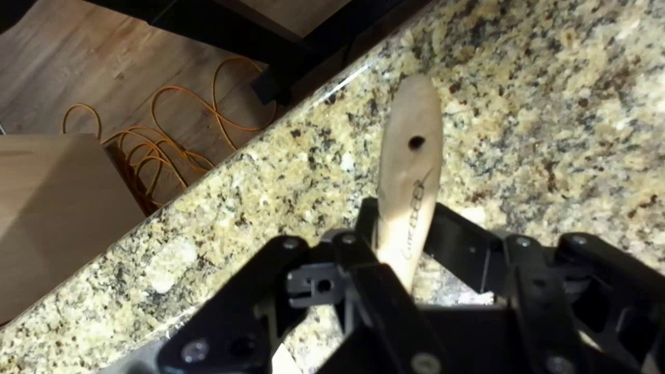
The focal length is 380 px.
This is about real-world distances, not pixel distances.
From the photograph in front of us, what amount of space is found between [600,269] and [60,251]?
4.129 ft

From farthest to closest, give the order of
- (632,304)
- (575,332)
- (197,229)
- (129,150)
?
(129,150) → (197,229) → (632,304) → (575,332)

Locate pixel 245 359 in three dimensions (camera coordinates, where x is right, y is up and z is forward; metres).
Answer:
(-0.020, -0.039, 0.087)

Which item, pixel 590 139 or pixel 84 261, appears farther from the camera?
pixel 84 261

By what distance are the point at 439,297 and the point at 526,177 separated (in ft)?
0.331

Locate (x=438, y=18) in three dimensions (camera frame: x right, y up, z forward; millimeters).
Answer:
(66, 109, 245)

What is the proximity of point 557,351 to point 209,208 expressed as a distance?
27.9 cm

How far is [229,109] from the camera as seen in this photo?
1233mm

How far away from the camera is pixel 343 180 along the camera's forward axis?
0.275 meters

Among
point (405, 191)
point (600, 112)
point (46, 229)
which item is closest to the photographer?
point (405, 191)

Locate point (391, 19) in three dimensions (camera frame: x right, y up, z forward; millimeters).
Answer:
(154, 457, 1033)

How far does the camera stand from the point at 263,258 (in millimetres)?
117

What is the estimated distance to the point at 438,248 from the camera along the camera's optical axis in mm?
162

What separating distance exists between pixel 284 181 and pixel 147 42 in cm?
124.6

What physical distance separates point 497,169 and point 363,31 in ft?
3.021

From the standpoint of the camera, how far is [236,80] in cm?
120.9

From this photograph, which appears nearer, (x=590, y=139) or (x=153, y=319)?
(x=590, y=139)

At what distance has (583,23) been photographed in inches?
8.78

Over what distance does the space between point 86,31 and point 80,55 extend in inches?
3.50

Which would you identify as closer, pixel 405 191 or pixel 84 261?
pixel 405 191

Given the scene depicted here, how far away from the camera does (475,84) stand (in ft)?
0.799

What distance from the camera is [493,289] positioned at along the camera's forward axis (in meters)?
0.141

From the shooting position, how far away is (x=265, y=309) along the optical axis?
0.358ft
